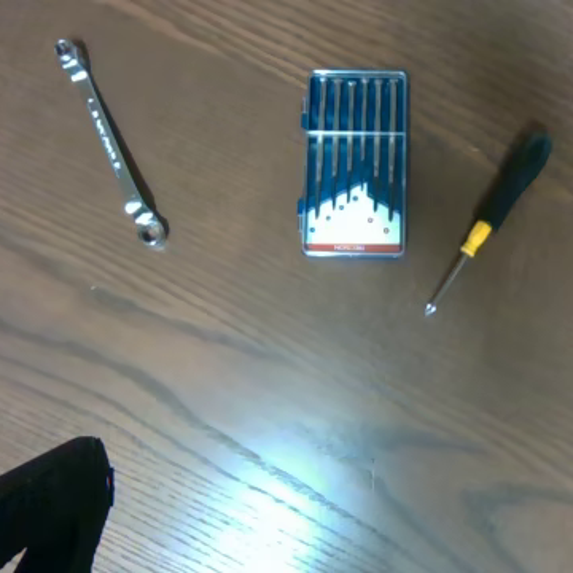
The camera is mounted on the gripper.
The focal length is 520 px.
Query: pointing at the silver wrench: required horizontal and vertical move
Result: 0.180 m left, 0.002 m up
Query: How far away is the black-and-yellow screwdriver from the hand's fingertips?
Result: 0.292 m
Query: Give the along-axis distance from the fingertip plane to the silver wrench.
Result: 0.305 m
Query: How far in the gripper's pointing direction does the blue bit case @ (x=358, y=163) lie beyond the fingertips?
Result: 0.294 m
